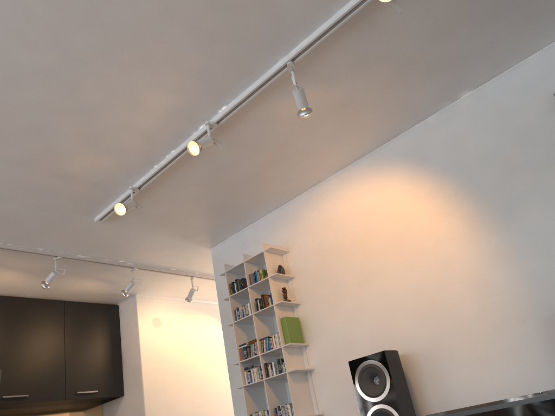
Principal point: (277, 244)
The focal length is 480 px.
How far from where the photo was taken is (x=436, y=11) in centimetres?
245

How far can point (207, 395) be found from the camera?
18.5 ft

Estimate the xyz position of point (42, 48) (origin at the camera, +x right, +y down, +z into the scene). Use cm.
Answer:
(-108, -90, 221)

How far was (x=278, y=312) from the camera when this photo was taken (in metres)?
3.69

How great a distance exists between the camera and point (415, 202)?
327cm

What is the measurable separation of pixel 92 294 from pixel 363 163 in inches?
130

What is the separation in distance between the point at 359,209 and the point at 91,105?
1953mm

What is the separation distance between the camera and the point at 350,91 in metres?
2.90

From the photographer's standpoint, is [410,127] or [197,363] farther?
[197,363]

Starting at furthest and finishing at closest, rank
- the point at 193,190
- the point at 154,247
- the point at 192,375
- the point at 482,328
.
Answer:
the point at 192,375 > the point at 154,247 > the point at 193,190 > the point at 482,328

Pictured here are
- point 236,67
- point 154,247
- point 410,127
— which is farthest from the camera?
point 154,247

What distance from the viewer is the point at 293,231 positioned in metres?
3.99

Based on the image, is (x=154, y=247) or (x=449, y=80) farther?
(x=154, y=247)

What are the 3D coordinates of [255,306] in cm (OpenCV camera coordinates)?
(-18, 50, 388)

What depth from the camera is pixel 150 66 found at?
7.98 ft

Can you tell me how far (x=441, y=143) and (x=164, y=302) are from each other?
3.76 m

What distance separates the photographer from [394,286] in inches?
129

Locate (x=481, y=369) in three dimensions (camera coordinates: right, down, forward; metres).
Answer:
(1.19, 0.74, 2.80)

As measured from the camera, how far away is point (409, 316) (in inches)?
125

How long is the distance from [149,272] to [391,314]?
2692 mm

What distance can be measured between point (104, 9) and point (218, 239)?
2.63 m

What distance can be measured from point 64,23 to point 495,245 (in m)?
2.56

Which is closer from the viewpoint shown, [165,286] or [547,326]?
[547,326]
